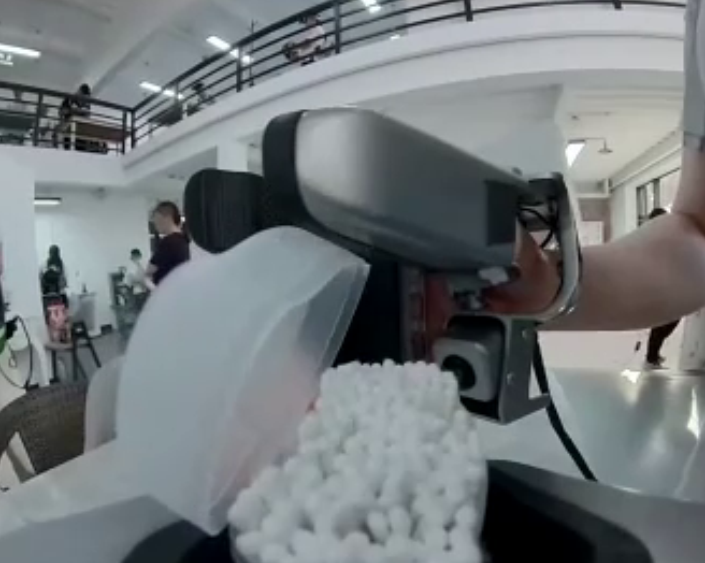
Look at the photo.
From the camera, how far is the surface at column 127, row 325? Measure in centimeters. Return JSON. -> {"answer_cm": 519.2}
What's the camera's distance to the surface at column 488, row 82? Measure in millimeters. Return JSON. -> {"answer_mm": 2299}
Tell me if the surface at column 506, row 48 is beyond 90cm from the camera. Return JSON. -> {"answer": true}
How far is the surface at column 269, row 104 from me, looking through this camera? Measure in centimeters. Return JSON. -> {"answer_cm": 311.0}
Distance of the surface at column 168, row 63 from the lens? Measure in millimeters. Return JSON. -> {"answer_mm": 6210}
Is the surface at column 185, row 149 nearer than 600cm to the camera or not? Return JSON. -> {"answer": true}
